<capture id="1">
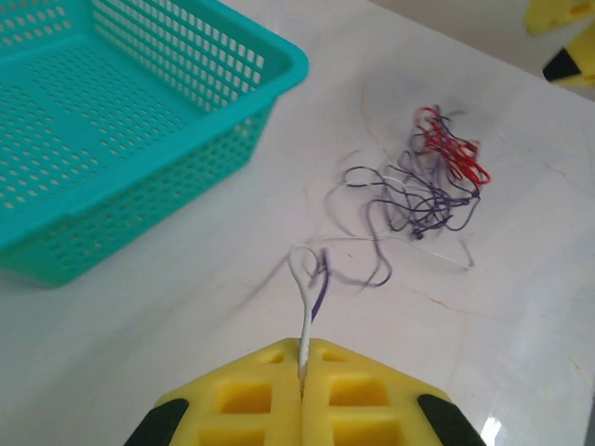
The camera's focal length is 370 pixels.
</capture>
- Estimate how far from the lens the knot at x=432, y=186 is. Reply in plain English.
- Approximately 14.1 inches.
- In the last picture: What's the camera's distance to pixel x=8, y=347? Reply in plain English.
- Roughly 8.8 inches.
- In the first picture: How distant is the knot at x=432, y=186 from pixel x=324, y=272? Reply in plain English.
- Just about 6.0 inches.
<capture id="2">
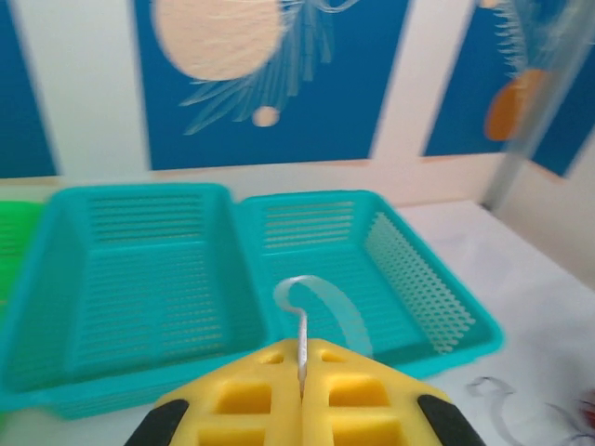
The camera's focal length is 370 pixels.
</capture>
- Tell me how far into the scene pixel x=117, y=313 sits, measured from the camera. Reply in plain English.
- Looks like 19.6 inches.
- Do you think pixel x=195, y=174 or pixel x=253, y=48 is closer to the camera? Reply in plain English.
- pixel x=253, y=48
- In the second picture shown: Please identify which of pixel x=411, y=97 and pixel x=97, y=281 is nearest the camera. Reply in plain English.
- Looks like pixel x=97, y=281.
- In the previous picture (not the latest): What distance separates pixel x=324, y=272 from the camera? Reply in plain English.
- I'd estimate 11.2 inches.
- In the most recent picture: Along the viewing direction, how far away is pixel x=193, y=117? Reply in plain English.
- About 22.1 inches.
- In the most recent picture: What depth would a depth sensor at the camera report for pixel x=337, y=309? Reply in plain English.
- I'd estimate 22.0 inches.
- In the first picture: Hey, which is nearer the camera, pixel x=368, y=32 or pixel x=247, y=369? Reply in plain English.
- Pixel x=247, y=369 is nearer.
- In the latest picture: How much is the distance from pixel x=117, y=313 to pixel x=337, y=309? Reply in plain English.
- Roughly 12.3 inches in a straight line.
